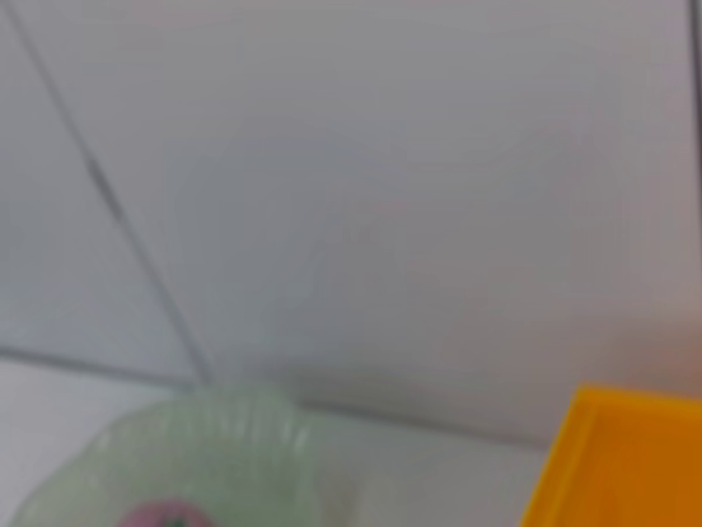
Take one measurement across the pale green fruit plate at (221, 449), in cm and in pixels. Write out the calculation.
Actual size ≈ 18.3 cm
Edges: (38, 489), (311, 464)
Size in the image = sqrt((311 - 38)^2 + (489 - 464)^2) = 274 px
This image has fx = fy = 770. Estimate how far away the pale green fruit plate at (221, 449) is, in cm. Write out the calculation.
Distance = focal length * actual size / size in the image = 770 * 18.3 / 274 = 51.4 cm
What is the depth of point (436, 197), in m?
0.424
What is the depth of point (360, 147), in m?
0.420
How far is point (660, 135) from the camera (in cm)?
34.4
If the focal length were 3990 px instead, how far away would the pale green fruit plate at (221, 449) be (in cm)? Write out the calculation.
Distance = focal length * actual size / size in the image = 3990 * 18.3 / 274 = 266.5 cm
